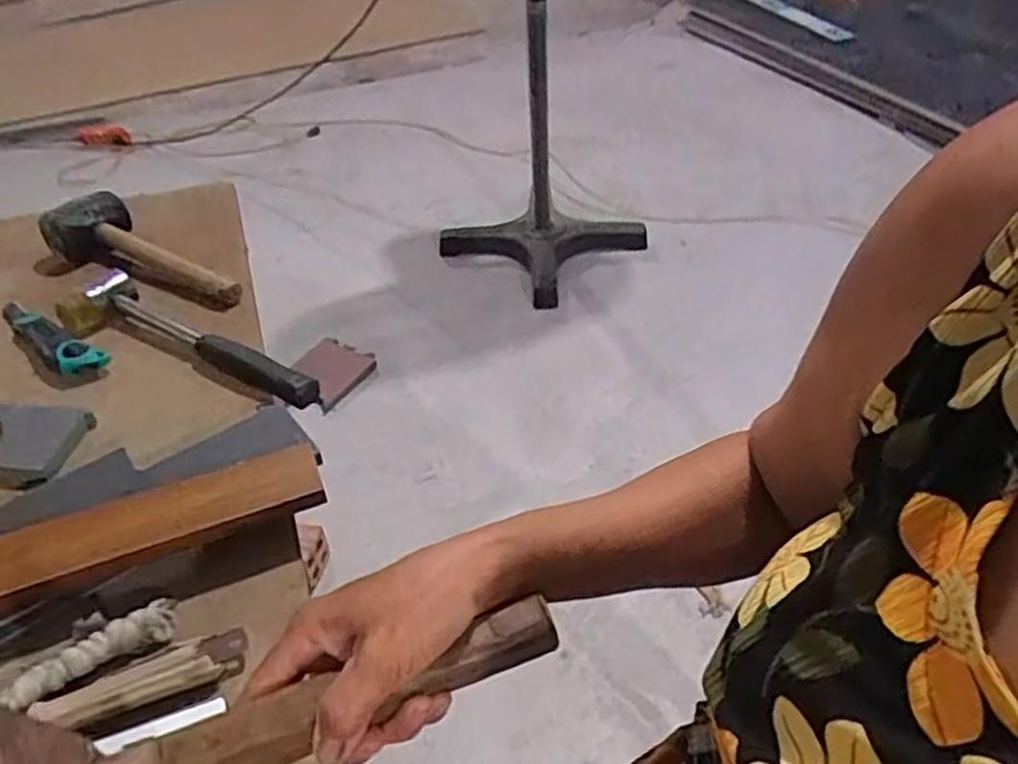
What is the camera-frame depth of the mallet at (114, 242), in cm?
80.8
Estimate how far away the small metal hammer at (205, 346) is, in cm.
71.1
